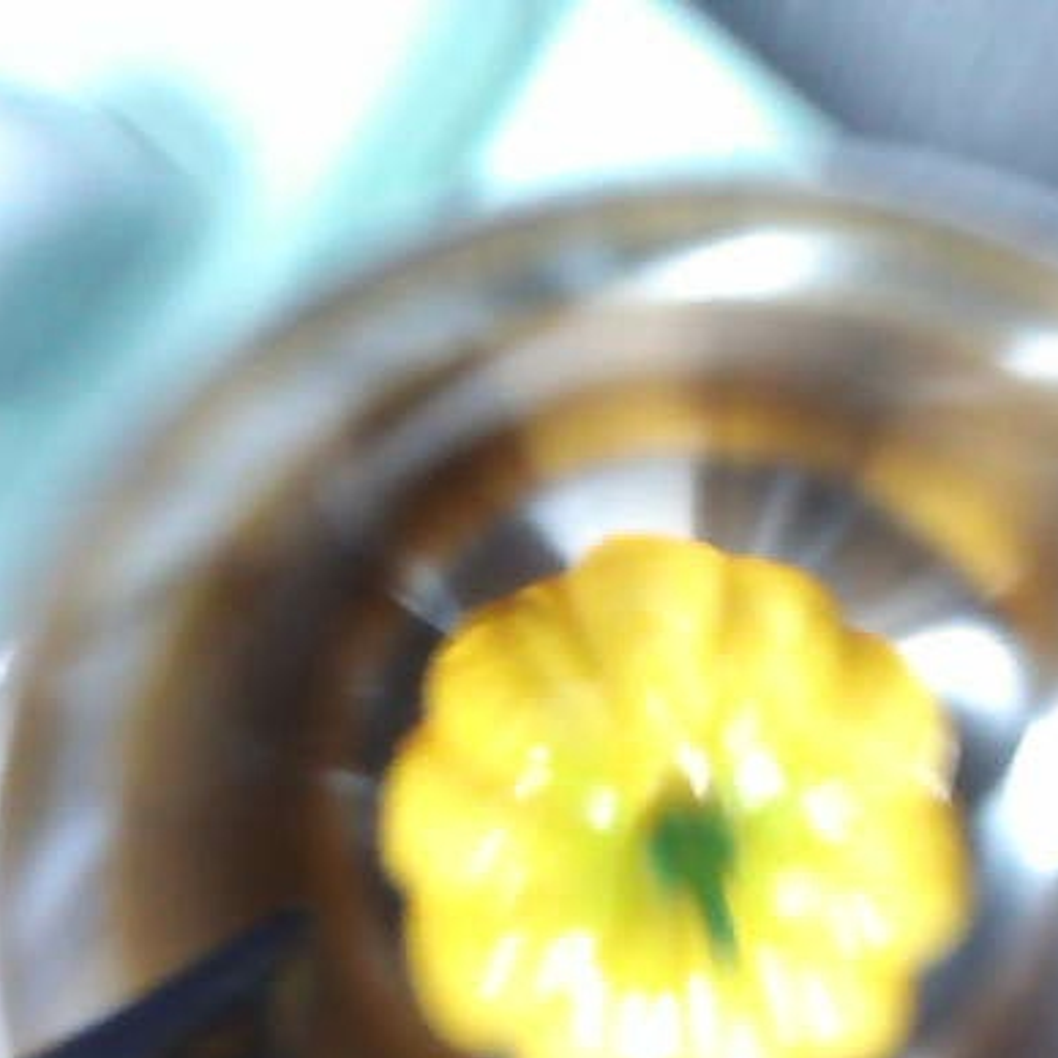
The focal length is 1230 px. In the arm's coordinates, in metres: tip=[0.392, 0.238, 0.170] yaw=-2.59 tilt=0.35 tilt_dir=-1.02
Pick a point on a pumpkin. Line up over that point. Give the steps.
Pumpkin: at (677, 868)
Spot straight below the gripper: (717, 880)
Offset right in the image ≈ -0.005 m
Offset up in the image ≈ 0.002 m
Image right, in the arm's axes = (cos(yaw), sin(yaw)) = (cos(-2.59), sin(-2.59)) = (-0.852, -0.524)
Image up, in the arm's axes = (-sin(yaw), cos(yaw)) = (0.524, -0.852)
Move = offset right × image right + offset up × image up = -0.005 × (-0.852, -0.524) + 0.002 × (0.524, -0.852) = (0.005, 0.001) m
Goal = tip + move = (0.392, 0.238) + (0.005, 0.001) = (0.397, 0.239) m
Distance to move = √(0.005² + 0.001²) = 0.005 m
Lined up before moving (within 0.02 m)? 0.005 < 0.02, so yes
